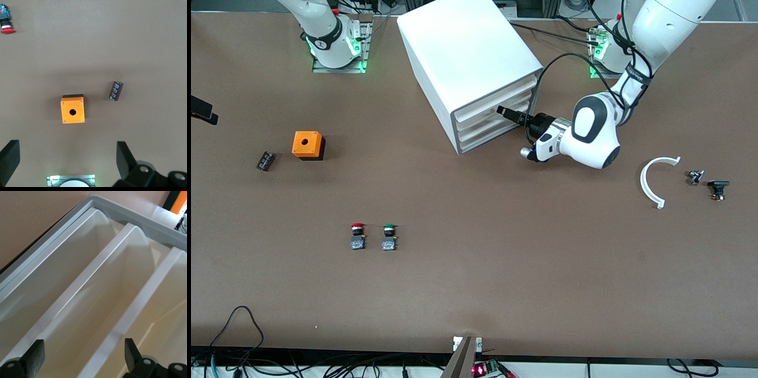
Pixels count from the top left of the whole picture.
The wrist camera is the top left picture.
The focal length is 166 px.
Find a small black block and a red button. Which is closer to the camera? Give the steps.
Small black block: at (116, 91), depth ≈ 54.7 cm
Red button: at (7, 19), depth ≈ 49.7 cm
Depths: 49.7 < 54.7
Closer to the camera: red button
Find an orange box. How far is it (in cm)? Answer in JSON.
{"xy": [72, 110], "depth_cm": 54.0}
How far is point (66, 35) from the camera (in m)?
0.524
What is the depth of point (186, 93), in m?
0.577
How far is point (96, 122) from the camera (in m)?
0.609
